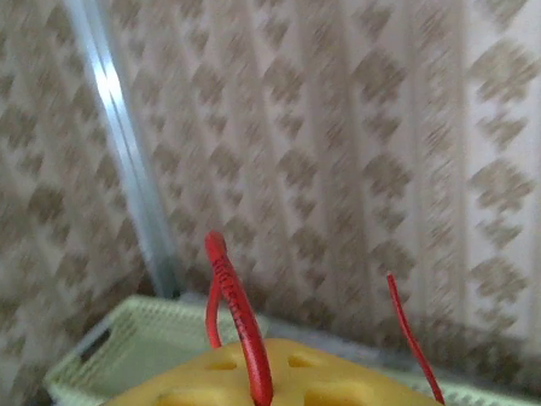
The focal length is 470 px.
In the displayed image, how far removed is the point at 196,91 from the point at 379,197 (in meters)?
0.338

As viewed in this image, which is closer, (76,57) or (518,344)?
(518,344)

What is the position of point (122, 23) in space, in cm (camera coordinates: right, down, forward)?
(-25.3, -30.6, 78.1)

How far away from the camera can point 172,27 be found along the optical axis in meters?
0.726

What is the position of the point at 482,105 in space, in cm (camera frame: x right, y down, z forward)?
(24.0, -11.1, 53.6)

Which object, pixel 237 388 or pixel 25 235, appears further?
pixel 25 235

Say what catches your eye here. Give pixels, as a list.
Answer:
- red cable [242,329]

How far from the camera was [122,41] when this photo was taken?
0.799 meters

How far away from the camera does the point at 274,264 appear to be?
0.845 metres

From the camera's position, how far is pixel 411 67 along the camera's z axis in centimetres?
55.9

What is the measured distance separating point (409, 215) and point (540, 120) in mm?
203

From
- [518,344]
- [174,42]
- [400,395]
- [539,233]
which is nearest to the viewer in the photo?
[400,395]

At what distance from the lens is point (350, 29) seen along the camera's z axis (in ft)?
1.892

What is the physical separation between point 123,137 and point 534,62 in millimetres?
673

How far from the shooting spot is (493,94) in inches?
20.64

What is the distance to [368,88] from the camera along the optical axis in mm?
599

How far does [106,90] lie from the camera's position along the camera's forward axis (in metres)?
0.835

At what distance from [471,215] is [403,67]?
0.206 m
